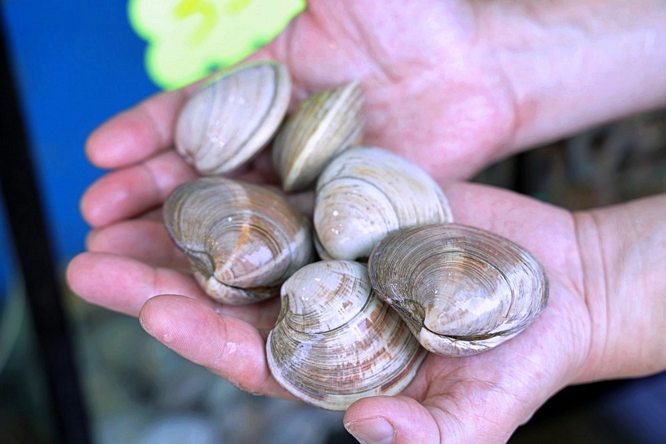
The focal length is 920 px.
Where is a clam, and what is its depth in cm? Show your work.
Location: (458, 285)
Opposite edges: (367, 264), (545, 305)
Size in pixels = √((545 − 367)² + (305 − 264)²) = 183 px
Real size ≈ 7.2 cm
Depth = focal length × real size / size in pixels = 920 × 7.2 / 183 = 36.2 cm
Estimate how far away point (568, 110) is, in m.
0.515
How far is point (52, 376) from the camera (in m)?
0.522
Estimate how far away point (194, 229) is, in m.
0.413
